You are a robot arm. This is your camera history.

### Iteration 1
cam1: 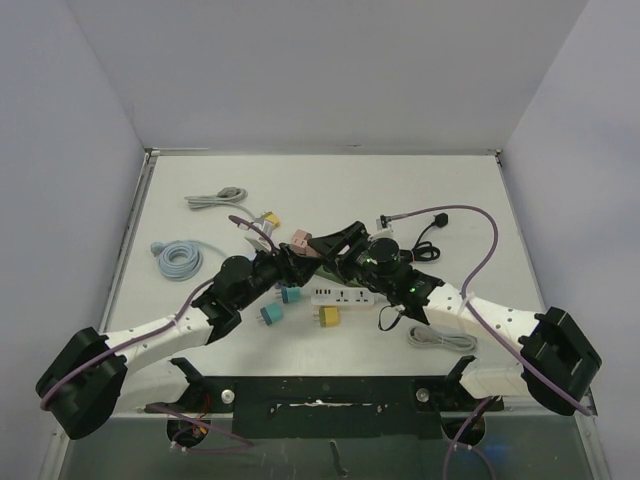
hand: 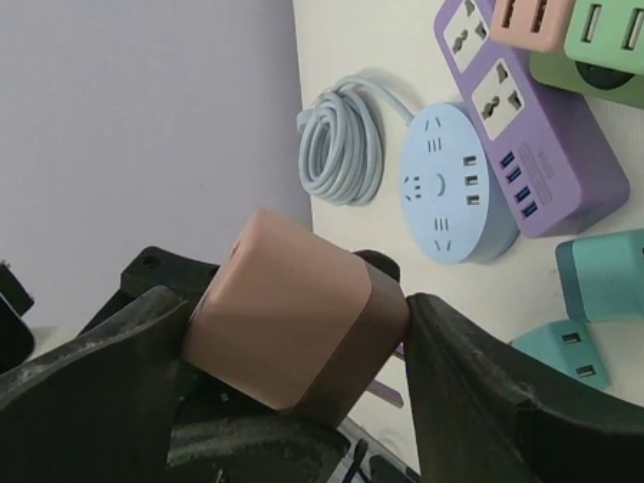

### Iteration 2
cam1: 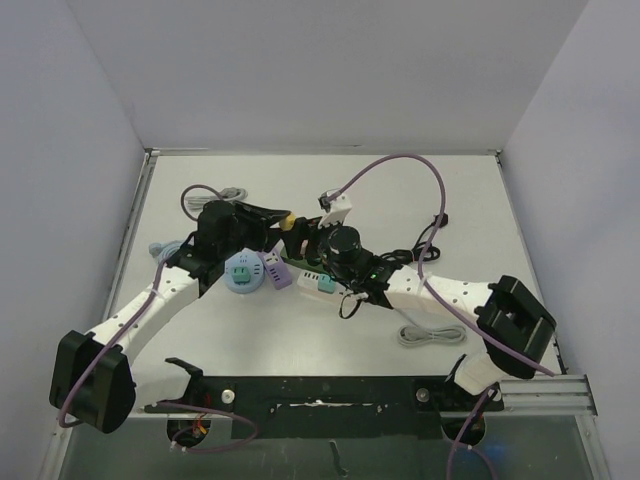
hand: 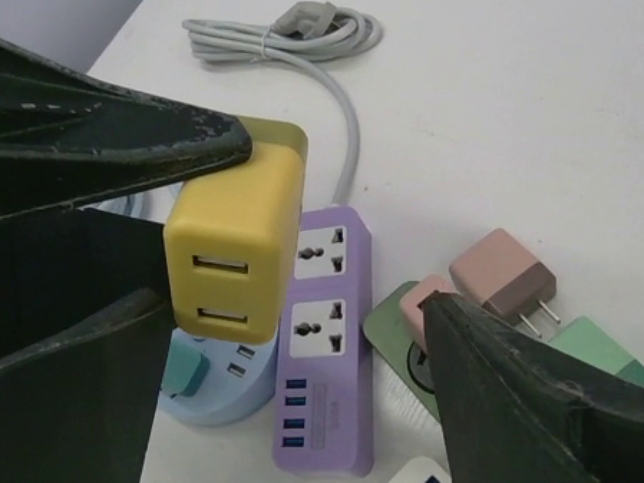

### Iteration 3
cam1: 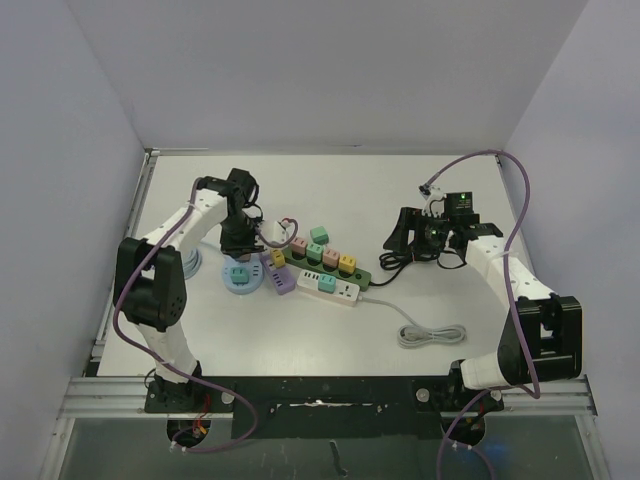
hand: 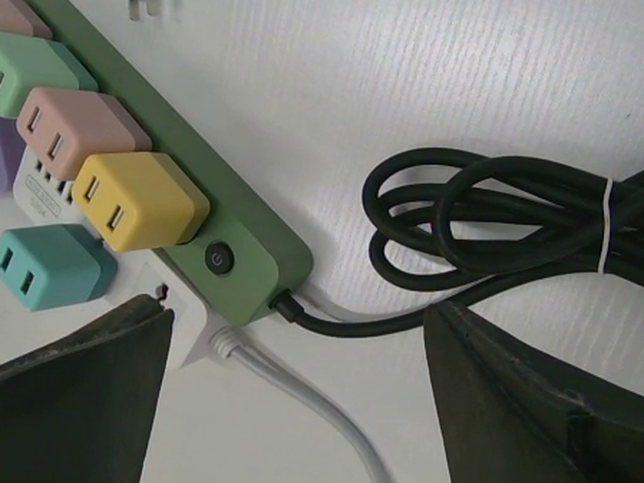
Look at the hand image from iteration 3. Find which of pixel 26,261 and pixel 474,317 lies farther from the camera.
pixel 26,261
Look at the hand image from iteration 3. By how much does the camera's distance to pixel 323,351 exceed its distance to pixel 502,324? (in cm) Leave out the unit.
4.4
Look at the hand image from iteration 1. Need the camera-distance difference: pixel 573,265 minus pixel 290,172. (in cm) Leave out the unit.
-46.2
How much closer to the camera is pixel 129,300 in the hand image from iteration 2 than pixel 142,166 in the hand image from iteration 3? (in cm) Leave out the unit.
11.1
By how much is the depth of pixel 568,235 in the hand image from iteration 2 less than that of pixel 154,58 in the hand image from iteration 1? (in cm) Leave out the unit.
34.3
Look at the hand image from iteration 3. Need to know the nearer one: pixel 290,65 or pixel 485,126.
pixel 485,126
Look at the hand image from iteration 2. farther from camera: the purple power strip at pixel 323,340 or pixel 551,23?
pixel 551,23
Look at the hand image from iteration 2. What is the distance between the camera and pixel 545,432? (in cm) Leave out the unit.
7.7
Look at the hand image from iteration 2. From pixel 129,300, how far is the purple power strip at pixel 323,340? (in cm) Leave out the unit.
20.0
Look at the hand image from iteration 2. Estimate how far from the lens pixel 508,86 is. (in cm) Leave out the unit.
39.7
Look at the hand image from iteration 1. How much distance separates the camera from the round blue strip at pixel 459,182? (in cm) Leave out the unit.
35.5
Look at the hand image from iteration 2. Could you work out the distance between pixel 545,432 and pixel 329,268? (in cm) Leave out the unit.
26.7
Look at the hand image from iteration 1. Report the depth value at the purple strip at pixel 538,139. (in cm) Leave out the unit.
28.7
